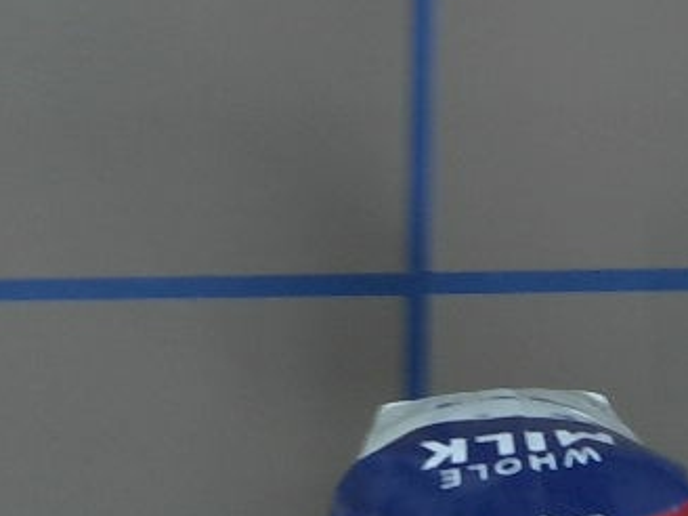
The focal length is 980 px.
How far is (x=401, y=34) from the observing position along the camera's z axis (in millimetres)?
435

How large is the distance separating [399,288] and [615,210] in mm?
101

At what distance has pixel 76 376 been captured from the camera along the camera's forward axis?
0.453m

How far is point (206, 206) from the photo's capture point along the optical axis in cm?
44.7

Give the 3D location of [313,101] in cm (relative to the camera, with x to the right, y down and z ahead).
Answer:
(-1.4, -7.0, 44.1)

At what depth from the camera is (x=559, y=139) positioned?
424mm

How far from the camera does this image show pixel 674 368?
0.414m

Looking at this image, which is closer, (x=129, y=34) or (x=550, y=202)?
(x=550, y=202)

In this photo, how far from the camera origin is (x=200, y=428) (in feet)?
1.457

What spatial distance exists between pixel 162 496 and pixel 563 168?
0.227 metres

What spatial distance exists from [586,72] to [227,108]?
0.162 m

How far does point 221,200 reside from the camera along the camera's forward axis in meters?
0.446

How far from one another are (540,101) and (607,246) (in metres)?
0.071

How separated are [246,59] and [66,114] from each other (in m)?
0.085

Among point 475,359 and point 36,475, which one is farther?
point 36,475

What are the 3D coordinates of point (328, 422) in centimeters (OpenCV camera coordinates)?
(-0.6, 7.2, 43.5)

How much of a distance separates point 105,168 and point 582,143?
0.214 m

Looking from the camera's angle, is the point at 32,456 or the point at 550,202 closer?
the point at 550,202

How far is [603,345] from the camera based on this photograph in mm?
418

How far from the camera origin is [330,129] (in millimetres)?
439

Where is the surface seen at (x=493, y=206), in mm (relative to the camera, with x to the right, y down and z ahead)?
(66, -23, 427)
